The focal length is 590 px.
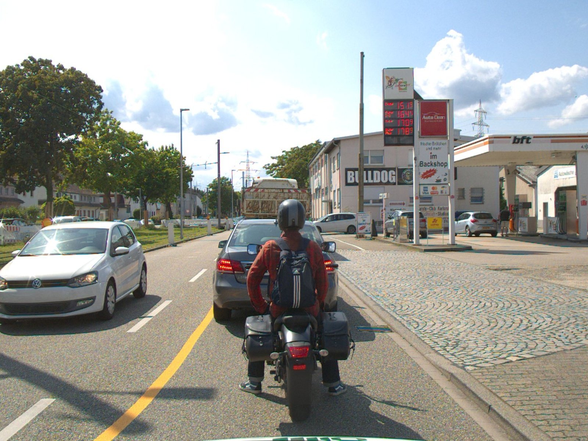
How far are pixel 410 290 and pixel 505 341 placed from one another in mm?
4868

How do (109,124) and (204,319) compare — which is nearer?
(204,319)

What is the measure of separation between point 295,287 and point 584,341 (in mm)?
4213

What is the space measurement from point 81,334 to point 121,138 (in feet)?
170

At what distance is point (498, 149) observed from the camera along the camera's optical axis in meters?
28.7

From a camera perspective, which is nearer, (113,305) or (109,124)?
(113,305)

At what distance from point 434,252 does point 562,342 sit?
50.8 ft

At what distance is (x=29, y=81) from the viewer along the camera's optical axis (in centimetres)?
3942

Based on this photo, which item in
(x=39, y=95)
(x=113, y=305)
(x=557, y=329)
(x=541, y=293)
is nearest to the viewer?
(x=557, y=329)

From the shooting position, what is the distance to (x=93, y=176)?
53444 mm

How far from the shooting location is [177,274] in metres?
15.6

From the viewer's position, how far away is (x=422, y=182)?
84.6ft

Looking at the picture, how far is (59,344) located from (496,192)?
191ft

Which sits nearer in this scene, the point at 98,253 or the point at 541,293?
the point at 98,253

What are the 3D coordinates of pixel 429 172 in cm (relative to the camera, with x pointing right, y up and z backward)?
(589, 199, -2580)

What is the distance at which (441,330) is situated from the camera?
7887 mm

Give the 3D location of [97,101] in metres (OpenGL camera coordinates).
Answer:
(-13.89, 8.03, -41.87)

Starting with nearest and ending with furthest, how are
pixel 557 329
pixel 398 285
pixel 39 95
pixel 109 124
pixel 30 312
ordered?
pixel 557 329 < pixel 30 312 < pixel 398 285 < pixel 39 95 < pixel 109 124

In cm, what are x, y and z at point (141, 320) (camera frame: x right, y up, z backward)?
(-228, -143, -886)

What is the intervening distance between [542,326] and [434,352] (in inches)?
80.5

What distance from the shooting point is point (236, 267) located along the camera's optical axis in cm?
795

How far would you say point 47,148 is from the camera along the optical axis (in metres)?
40.3

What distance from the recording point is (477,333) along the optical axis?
7.58 metres
